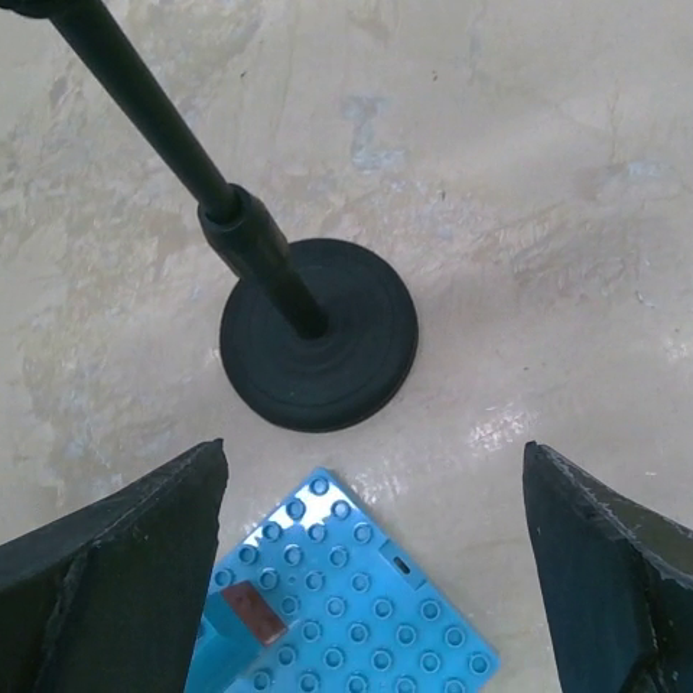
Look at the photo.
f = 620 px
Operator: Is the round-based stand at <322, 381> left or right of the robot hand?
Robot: To center on the round-based stand at <322, 381>, the arm must translate left.
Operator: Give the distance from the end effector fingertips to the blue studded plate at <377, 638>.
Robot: The gap between the jaw tips and the blue studded plate is about 181 mm.
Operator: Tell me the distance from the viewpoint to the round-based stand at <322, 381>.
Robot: The round-based stand at <322, 381> lies at roughly 329 mm from the camera.
